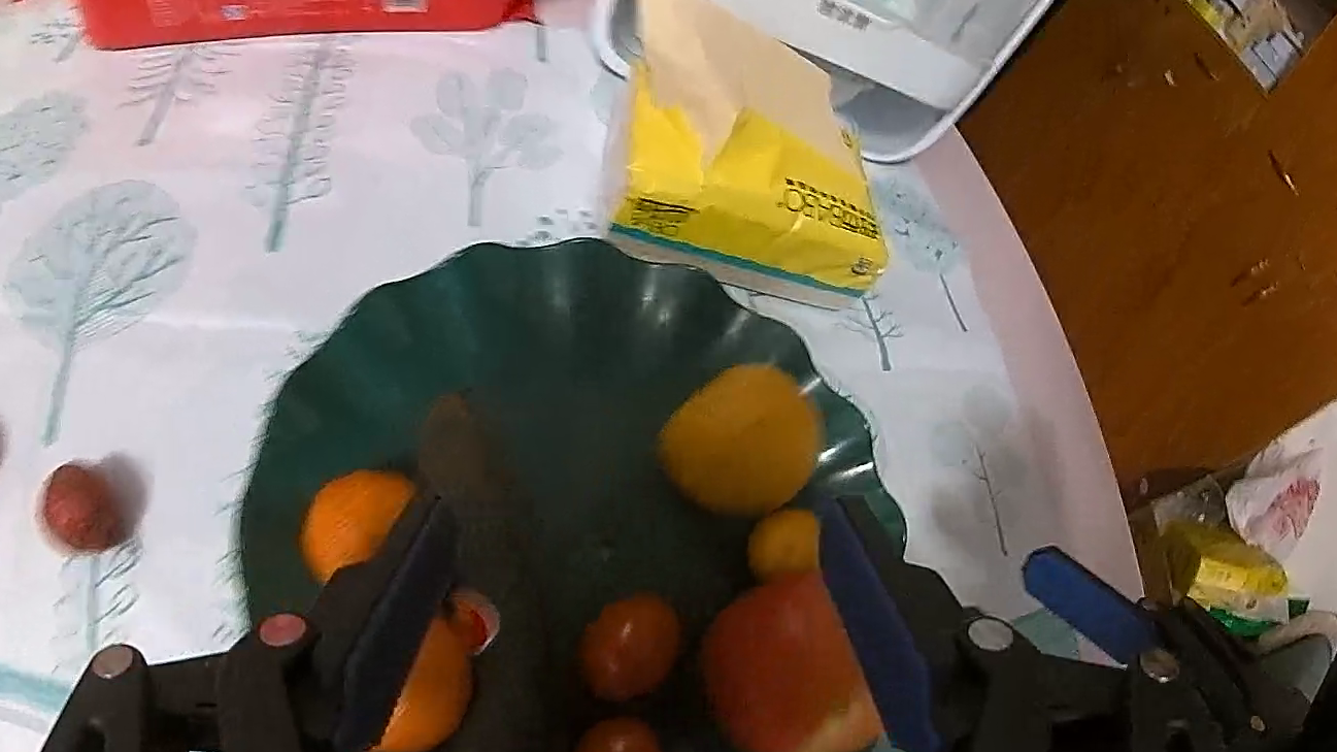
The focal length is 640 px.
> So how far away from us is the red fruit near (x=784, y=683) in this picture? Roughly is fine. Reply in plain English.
The red fruit near (x=784, y=683) sits 0.16 metres from the camera.
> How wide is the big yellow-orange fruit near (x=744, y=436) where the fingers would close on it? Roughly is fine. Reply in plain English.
The big yellow-orange fruit near (x=744, y=436) measures 0.05 metres across.
